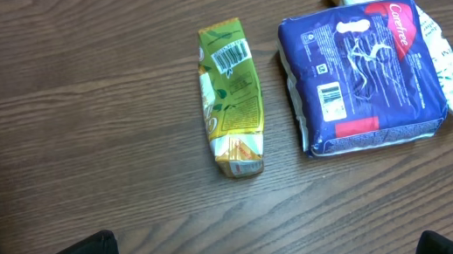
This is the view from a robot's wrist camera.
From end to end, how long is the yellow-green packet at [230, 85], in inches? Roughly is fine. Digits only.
5
